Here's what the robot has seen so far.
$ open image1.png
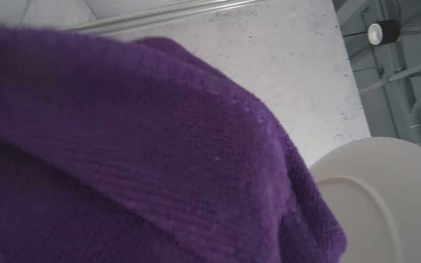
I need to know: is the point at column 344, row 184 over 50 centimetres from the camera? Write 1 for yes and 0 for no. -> 0
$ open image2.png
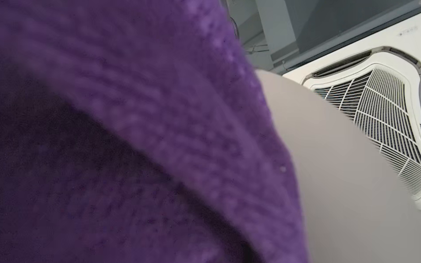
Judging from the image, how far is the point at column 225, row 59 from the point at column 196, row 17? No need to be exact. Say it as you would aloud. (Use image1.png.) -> Fourteen centimetres.
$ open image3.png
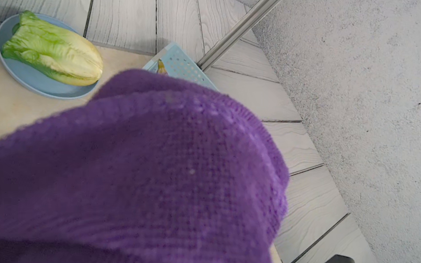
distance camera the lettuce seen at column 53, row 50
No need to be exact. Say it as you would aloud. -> Fifty-two centimetres.
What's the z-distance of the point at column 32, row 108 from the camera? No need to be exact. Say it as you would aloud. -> Fifty-two centimetres.
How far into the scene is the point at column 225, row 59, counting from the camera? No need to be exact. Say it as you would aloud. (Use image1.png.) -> Eighty-one centimetres.
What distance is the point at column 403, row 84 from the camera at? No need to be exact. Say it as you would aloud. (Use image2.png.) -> One hundred twenty-five centimetres.
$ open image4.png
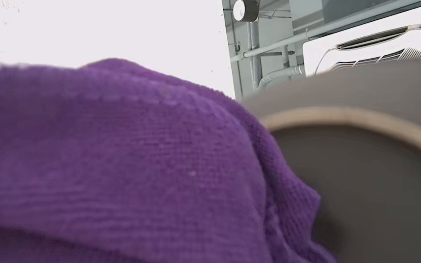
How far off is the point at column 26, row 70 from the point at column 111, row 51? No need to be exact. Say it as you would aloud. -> Sixty-two centimetres.
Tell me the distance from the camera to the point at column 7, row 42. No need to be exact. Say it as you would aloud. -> Fifty-five centimetres.
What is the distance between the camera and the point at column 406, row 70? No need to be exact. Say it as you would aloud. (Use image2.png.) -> One hundred twenty-three centimetres.
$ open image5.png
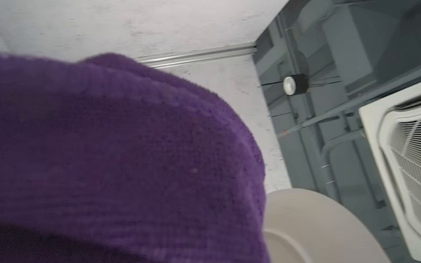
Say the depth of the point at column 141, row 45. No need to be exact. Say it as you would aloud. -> Seventy-six centimetres.
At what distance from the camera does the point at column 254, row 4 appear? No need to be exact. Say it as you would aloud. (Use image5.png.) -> Seventy centimetres.
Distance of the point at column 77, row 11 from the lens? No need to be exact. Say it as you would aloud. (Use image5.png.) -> Fifty-seven centimetres.
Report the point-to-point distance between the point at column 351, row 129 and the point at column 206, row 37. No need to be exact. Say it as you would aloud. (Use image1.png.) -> Forty-four centimetres.
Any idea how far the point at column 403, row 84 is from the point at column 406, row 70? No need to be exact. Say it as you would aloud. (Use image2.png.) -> Five centimetres.
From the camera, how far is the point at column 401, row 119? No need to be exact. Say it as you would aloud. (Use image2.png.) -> One hundred thirty centimetres.
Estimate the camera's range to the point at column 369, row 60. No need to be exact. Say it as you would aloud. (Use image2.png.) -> One hundred thirty-three centimetres.
